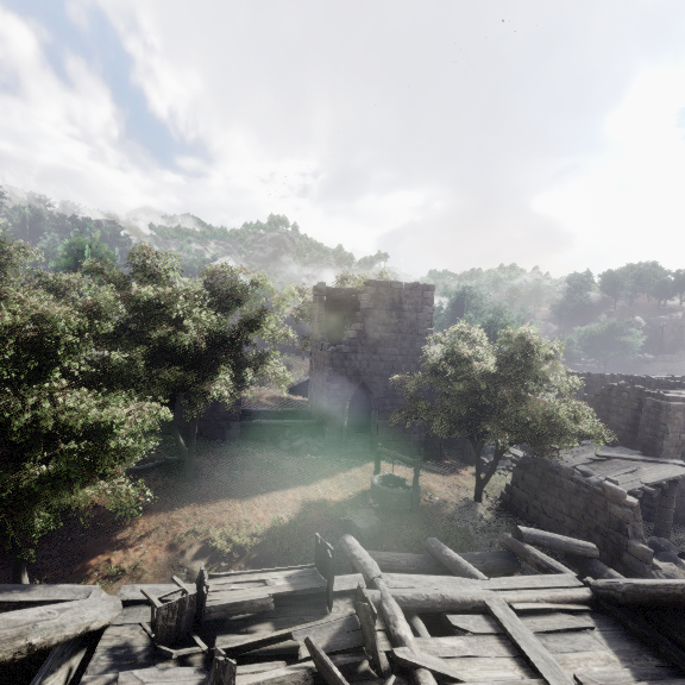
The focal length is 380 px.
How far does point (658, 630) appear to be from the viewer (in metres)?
6.60

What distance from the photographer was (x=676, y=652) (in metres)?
6.23

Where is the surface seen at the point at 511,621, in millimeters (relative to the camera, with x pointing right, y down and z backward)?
(2932, 4865, -6541)

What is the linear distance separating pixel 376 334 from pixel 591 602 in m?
15.4

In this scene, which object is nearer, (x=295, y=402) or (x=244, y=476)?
(x=244, y=476)

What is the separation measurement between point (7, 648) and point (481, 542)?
44.4 ft

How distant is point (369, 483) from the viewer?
1639 centimetres

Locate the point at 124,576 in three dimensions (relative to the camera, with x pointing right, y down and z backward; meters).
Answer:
(-5.89, 6.33, -9.82)

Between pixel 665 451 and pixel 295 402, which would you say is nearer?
pixel 665 451

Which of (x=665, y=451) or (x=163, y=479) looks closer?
(x=163, y=479)

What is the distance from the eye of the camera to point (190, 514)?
40.0 feet

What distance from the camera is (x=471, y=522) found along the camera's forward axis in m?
14.2

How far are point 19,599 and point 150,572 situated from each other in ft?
15.9

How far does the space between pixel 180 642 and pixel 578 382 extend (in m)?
16.2

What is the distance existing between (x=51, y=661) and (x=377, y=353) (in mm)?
18130

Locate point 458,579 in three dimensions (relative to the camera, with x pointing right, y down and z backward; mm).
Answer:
(2296, 4749, -7492)

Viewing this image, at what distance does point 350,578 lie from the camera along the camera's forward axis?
23.3ft

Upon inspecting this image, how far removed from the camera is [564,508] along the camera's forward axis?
13.4 meters

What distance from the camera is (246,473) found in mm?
15304

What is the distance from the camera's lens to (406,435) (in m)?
22.2

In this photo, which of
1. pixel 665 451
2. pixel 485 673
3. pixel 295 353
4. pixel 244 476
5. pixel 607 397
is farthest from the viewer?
pixel 295 353

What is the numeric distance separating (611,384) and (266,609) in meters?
23.6

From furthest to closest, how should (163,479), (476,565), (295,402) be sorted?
(295,402) > (163,479) > (476,565)
